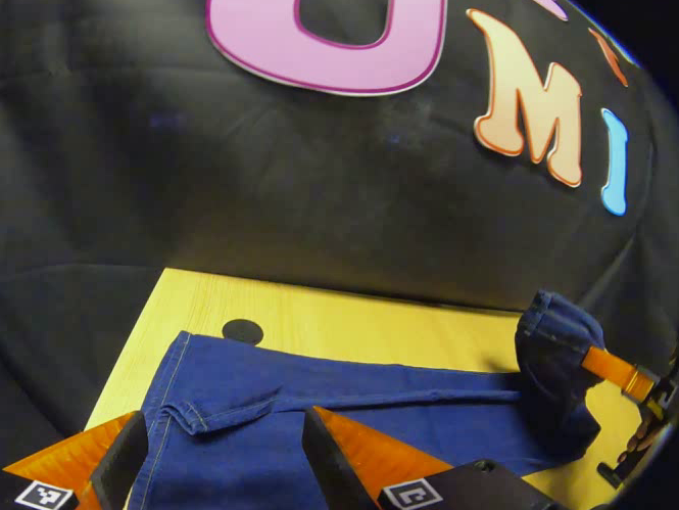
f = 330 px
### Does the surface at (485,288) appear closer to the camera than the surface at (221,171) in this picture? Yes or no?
no

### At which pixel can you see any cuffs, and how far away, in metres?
(177,417), 0.237 m

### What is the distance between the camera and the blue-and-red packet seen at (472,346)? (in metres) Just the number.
blue-and-red packet not found

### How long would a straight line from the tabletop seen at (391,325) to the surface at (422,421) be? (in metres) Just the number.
0.202

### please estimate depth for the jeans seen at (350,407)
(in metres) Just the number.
0.328

